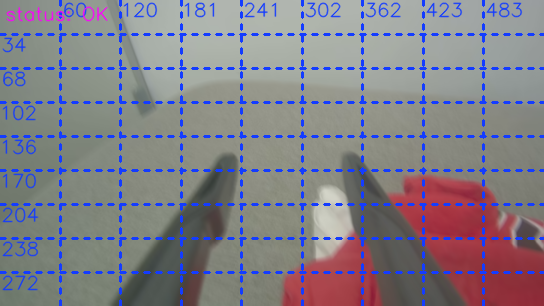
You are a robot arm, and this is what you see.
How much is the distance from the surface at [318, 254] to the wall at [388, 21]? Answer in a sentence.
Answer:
It's about 0.521 meters.
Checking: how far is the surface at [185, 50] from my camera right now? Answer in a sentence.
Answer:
The camera is 0.752 meters from the surface at [185, 50].
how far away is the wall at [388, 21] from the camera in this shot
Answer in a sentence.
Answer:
I'd say 0.521 meters.
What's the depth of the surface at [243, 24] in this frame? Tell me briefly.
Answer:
Roughly 0.642 meters.
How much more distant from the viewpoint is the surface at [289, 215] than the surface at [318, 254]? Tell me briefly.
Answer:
Something like 0.032 meters.
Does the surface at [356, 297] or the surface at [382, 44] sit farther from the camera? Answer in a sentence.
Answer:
The more distant is the surface at [382, 44].
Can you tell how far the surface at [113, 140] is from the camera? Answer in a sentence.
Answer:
The camera is 0.386 meters from the surface at [113, 140].
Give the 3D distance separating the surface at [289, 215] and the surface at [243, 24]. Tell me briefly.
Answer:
~0.560 meters
